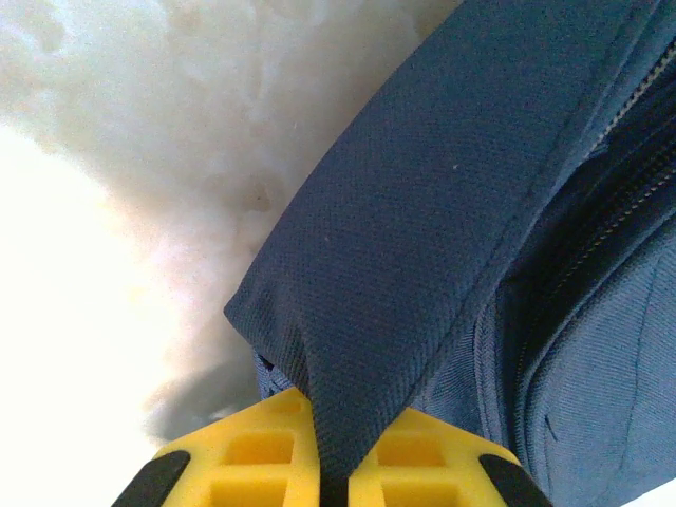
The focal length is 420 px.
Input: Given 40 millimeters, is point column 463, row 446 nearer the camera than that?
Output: no
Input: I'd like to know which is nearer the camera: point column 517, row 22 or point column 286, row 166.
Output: point column 517, row 22
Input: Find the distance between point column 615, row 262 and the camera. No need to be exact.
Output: around 129 millimeters
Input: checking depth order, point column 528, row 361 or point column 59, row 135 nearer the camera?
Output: point column 59, row 135
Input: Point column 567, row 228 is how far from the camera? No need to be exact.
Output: around 139 millimeters
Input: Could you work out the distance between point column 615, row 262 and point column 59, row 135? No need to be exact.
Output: around 158 millimeters
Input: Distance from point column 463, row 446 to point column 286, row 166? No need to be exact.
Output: around 98 millimeters
